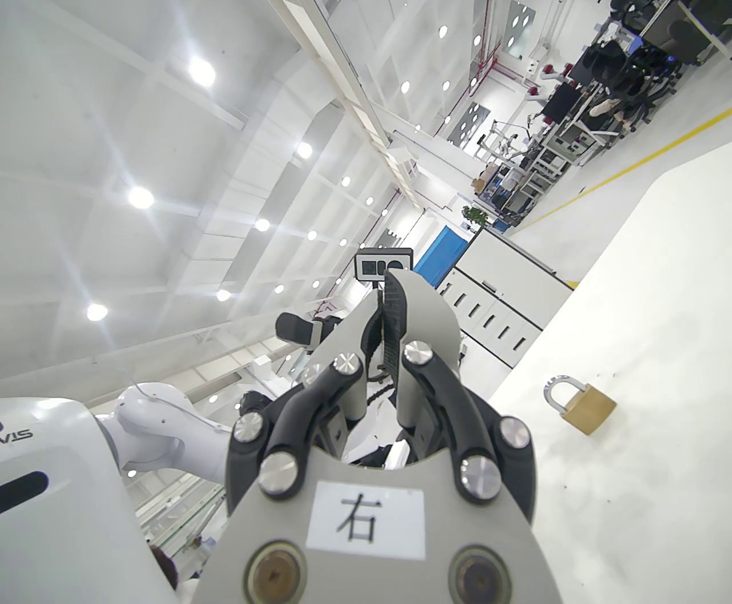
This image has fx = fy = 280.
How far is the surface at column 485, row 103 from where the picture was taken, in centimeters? 655.9 centimeters
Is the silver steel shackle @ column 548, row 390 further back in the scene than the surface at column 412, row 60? no
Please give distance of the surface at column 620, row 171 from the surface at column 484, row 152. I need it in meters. 3.952 meters
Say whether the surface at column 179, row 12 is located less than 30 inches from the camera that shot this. no
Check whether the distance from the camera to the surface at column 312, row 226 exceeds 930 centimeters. no
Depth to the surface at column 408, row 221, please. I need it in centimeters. 669.1 centimeters
